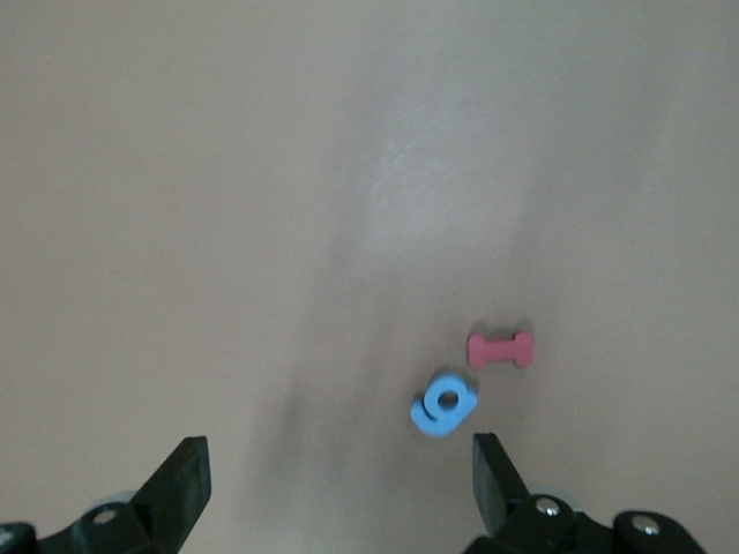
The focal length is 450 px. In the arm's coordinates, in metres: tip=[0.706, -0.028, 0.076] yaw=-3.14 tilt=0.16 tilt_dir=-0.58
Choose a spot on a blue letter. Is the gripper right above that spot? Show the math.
Blue letter: at (443, 405)
Spot straight below the gripper: (370, 383)
Gap right in the picture ≈ 0.040 m
Gap up in the picture ≈ -0.011 m
Picture right, in the arm's axes = (cos(yaw), sin(yaw)) = (cos(-3.14), sin(-3.14)) = (-1.000, -0.002)
Picture up, in the arm's axes = (-sin(yaw), cos(yaw)) = (0.002, -1.000)
Move = gap right × picture right + gap up × picture up = 0.040 × (-1.000, -0.002) + (-0.011) × (0.002, -1.000) = (-0.040, 0.011) m
New position = tip + move = (0.706, -0.028) + (-0.040, 0.011) = (0.666, -0.017) m
Length of the move = √((-0.040)² + 0.011²) = 0.041 m
Lined up (within 0.02 m)? 0.041 ≥ 0.02, so no
